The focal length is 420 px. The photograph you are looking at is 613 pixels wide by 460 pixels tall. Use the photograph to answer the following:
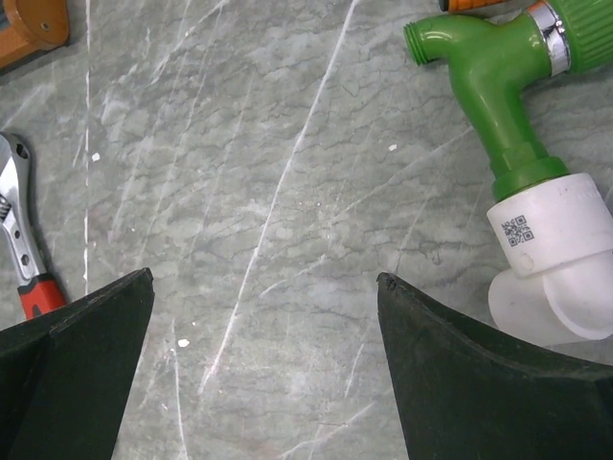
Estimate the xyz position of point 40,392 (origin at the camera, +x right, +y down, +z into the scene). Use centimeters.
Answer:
(-5.3, 3.2, 7.9)

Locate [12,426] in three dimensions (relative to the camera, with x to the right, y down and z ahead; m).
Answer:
(-0.053, 0.035, 0.070)

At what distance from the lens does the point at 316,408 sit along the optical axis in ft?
0.758

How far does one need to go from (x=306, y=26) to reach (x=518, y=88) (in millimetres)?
116

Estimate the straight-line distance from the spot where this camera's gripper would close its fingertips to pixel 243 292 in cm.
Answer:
10.0

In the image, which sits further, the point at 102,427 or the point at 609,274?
the point at 609,274

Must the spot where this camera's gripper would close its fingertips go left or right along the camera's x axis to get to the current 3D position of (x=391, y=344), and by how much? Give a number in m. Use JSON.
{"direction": "right", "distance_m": 0.042}

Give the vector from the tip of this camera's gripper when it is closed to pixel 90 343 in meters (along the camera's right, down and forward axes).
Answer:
(-0.037, 0.010, -0.049)

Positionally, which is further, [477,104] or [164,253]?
[164,253]

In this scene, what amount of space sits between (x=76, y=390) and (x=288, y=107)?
181 millimetres

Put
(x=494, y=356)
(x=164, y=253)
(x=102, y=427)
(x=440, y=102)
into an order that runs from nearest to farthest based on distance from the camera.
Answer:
(x=494, y=356) < (x=102, y=427) < (x=440, y=102) < (x=164, y=253)

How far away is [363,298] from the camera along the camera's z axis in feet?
0.726

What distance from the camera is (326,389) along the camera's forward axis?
229 mm

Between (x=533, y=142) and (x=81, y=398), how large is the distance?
17.7cm

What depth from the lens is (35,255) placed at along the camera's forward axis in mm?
291

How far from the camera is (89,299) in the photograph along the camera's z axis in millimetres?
109

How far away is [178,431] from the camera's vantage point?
0.262m

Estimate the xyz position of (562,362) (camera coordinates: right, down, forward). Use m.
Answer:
(0.044, 0.023, 0.074)

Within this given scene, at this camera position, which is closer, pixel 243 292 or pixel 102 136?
pixel 243 292

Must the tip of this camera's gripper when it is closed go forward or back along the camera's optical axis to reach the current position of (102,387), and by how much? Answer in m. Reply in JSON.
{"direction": "back", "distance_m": 0.042}

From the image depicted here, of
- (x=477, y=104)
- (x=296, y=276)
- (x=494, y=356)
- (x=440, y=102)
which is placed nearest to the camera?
(x=494, y=356)

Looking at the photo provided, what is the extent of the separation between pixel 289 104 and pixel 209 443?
0.690ft

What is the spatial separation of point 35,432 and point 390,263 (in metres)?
0.170

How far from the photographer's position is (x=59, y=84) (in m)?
0.292

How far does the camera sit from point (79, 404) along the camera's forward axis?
9.4cm

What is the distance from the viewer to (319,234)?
229 millimetres

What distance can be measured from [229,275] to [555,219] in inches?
6.59
